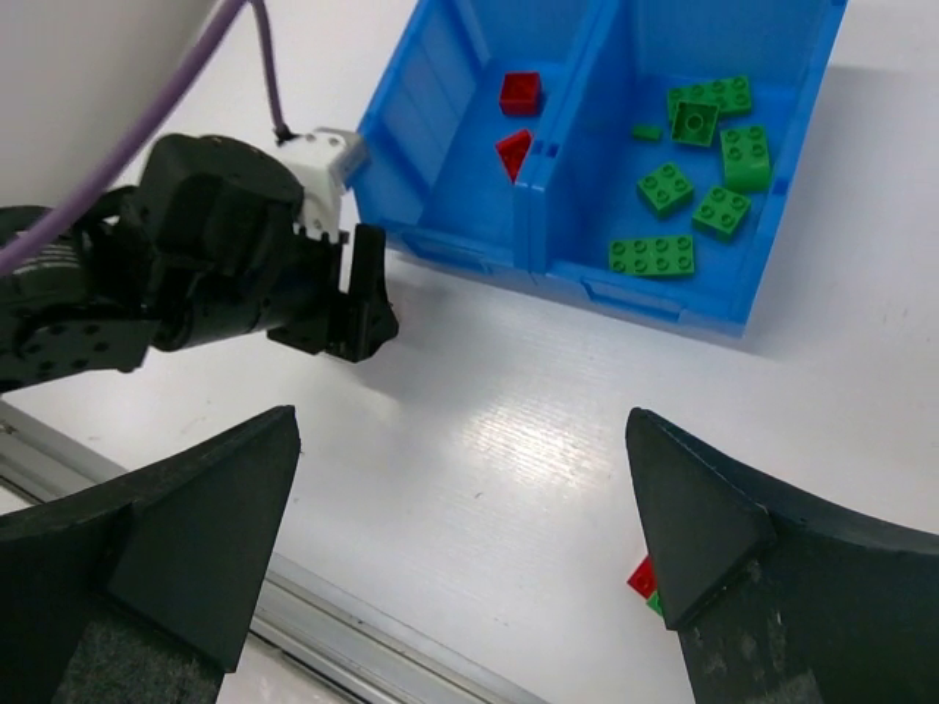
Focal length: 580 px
Query: In the frame, is the green brick seen at (653, 255) right or left of the jaws?
Result: right
Query: Quick one: in the image, is the blue tray seen at (435, 187) right of the green brick seen at (653, 255) or left of it?
Result: left
Query: Would 140mm of travel straight ahead put the fingertips further forward than the green brick seen at (653, 255)?
Result: nope
